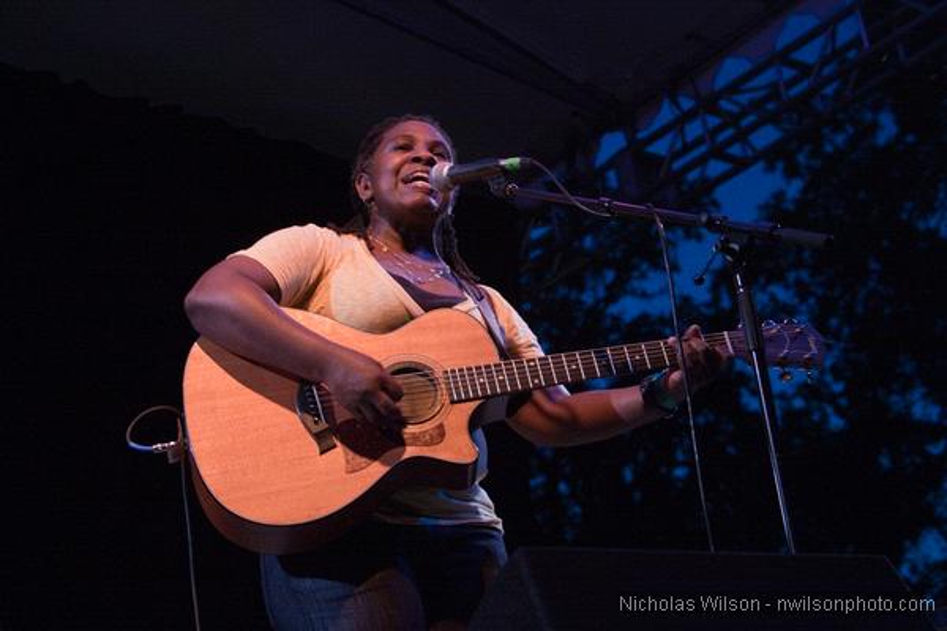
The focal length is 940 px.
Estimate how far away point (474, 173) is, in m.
2.75
